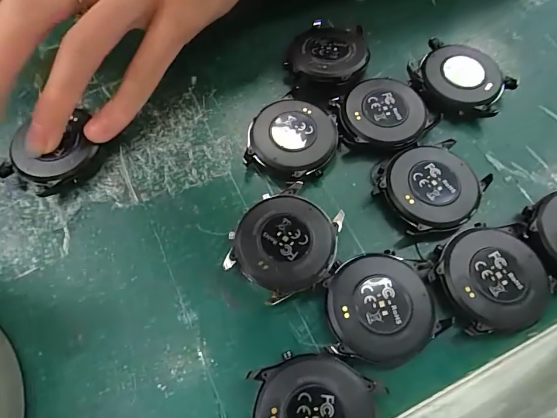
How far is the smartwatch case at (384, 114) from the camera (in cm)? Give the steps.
Opposite edges: (336, 115), (441, 115)
True size ≈ 5.6 cm
Size in pixels = 441 − 336 = 105 px
Focal length ≈ 380 px
Depth = focal length × true size ÷ size in pixels = 380 × 5.6 ÷ 105 = 20.3 cm
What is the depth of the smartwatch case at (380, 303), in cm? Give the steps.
Opposite edges: (327, 318), (451, 319)
True size ≈ 5.2 cm
Size in pixels = √((451 − 327)² + (319 − 318)²) = 124 px
Depth = focal length × true size ÷ size in pixels = 380 × 5.2 ÷ 124 = 15.9 cm
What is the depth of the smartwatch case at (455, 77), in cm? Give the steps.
Opposite edges: (425, 55), (499, 111)
True size ≈ 5.3 cm
Size in pixels = √((499 − 425)² + (111 − 55)²) = 93 px
Depth = focal length × true size ÷ size in pixels = 380 × 5.3 ÷ 93 = 21.7 cm
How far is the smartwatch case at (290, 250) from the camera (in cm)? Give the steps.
Opposite edges: (342, 210), (266, 304)
True size ≈ 5.5 cm
Size in pixels = √((342 − 266)² + (304 − 210)²) = 121 px
Depth = focal length × true size ÷ size in pixels = 380 × 5.5 ÷ 121 = 17.3 cm
